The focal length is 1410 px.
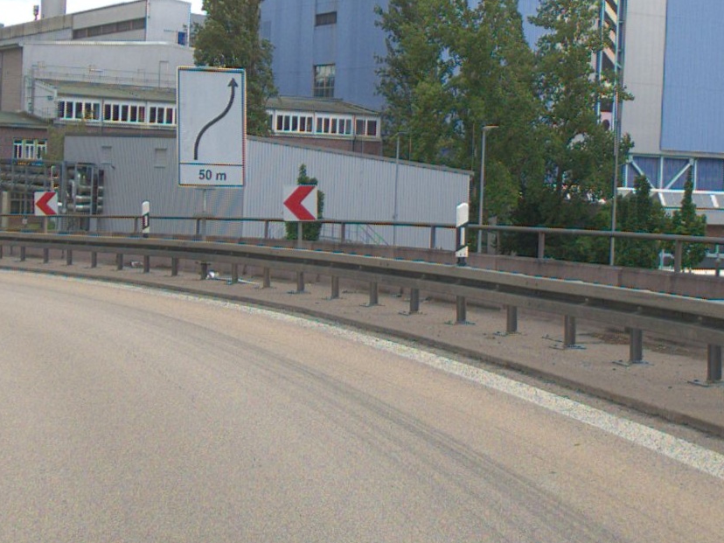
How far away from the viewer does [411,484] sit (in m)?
7.81

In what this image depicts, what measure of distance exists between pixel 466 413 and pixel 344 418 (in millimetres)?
875

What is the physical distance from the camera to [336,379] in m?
12.2

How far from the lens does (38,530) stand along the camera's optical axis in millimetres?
6838

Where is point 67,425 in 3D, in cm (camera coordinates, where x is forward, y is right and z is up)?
(1011, -211, -105)

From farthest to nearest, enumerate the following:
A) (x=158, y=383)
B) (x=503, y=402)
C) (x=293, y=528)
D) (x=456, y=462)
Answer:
1. (x=158, y=383)
2. (x=503, y=402)
3. (x=456, y=462)
4. (x=293, y=528)

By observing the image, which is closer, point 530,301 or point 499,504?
point 499,504

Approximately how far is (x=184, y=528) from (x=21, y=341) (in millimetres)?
9726

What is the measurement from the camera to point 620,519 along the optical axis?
6830 mm

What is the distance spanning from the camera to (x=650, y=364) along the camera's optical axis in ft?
39.7

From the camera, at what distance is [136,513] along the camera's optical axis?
7176 millimetres

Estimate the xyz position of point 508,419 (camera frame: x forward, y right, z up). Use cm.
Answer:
(990, 101, -98)

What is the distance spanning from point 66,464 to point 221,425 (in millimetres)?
1621

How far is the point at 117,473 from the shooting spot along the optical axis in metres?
8.28

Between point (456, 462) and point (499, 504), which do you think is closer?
point (499, 504)

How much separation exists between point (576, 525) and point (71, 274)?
22.2m

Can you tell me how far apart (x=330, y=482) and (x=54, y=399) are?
4200mm

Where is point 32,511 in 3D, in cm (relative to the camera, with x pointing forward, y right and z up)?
(724, -169, -117)

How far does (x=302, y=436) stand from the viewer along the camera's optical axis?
9.46 meters

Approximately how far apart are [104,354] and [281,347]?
1840 millimetres

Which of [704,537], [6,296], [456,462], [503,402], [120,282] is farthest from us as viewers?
[120,282]

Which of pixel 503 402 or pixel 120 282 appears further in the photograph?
pixel 120 282

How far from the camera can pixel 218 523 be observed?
694 cm
